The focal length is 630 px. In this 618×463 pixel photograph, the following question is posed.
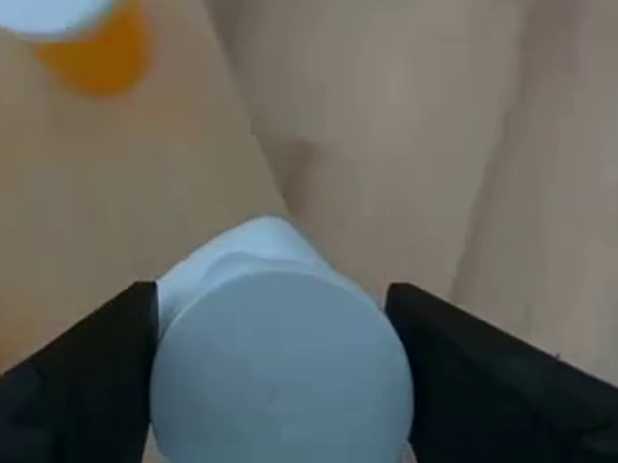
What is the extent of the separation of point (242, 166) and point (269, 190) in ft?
0.042

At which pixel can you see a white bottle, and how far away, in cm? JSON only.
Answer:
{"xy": [277, 379], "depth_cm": 8.8}

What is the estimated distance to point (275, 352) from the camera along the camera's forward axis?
8.7 centimetres

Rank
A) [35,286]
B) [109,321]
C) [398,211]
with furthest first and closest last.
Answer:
1. [398,211]
2. [35,286]
3. [109,321]

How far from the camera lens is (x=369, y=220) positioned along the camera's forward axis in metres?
0.269

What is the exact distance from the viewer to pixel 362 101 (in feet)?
0.898

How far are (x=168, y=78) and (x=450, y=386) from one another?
6.72 inches

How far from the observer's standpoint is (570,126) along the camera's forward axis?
281mm

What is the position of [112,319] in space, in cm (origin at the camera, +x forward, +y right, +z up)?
(8.6, -2.8, -1.2)

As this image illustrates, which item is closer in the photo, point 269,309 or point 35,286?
point 269,309

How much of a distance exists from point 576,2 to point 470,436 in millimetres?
258

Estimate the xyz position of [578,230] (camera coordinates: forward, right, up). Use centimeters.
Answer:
(27.8, 11.1, 0.1)

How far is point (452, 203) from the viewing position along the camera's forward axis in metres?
0.274

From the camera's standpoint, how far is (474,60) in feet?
0.919

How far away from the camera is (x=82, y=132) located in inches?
8.55

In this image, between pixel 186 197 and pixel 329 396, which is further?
pixel 186 197

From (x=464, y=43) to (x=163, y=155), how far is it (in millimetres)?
144

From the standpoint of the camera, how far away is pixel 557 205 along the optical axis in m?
0.278
